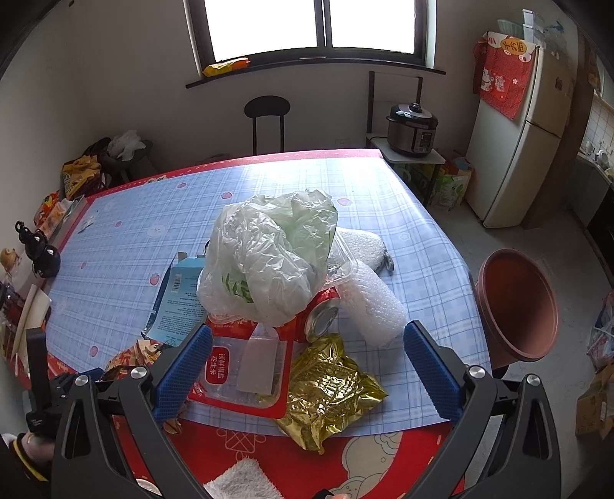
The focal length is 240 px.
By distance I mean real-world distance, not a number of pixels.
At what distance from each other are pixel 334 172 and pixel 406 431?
0.534 m

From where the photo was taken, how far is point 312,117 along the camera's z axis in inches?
49.89

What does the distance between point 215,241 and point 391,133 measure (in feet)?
4.035

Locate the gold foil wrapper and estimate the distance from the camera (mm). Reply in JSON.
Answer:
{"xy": [330, 388], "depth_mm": 249}

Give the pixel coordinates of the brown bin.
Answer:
(516, 307)

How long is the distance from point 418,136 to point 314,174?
84.4 centimetres

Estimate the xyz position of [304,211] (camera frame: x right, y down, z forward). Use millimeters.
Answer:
(-1, -49, 263)

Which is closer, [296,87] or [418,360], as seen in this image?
[418,360]

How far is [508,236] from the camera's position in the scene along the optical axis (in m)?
1.287

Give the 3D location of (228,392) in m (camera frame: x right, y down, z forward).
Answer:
(-0.097, 0.172, 0.249)

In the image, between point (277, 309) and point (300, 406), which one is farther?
point (300, 406)

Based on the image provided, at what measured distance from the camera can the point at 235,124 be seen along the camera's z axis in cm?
121.8

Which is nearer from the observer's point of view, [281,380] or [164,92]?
[281,380]

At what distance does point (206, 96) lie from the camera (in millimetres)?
1037

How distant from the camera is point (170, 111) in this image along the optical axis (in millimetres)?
1042

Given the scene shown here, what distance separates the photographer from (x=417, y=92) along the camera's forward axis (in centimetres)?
113.0

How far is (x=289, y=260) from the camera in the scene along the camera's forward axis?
0.217 metres

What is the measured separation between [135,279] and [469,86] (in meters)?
2.044

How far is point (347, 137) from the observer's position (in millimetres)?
1404
